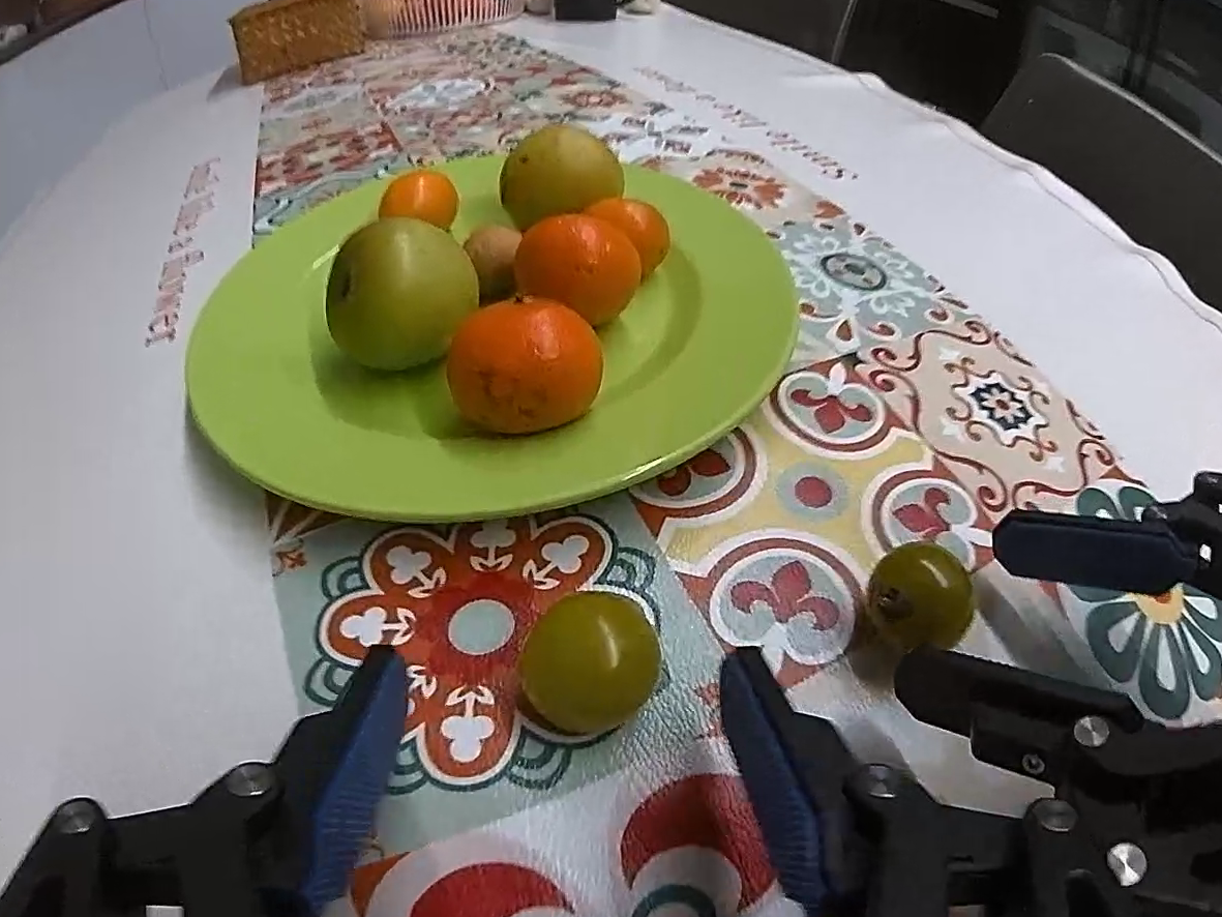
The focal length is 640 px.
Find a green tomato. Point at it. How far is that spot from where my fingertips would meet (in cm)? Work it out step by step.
Where the fingertips would meet: at (561, 661), depth ~ 13.1 cm
Green tomato: at (590, 662), depth ~ 11.9 cm
Ahead = object depth - fingertip depth = 11.9 - 13.1 = -1.2 cm
Right of the fingertips ~ 0.6 cm
Down from the fingertips ~ -0.3 cm
Total distance = sqrt(ahead**2 + right**2 + down**2) = sqrt((-1.2)**2 + 0.6**2 + (-0.3)**2) = 1.4 cm
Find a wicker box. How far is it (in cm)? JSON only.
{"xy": [308, 27], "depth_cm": 55.4}
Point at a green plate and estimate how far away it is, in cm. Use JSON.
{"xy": [331, 434], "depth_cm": 17.5}
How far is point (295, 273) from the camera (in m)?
0.230
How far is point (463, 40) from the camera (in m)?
0.591
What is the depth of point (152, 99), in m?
0.674
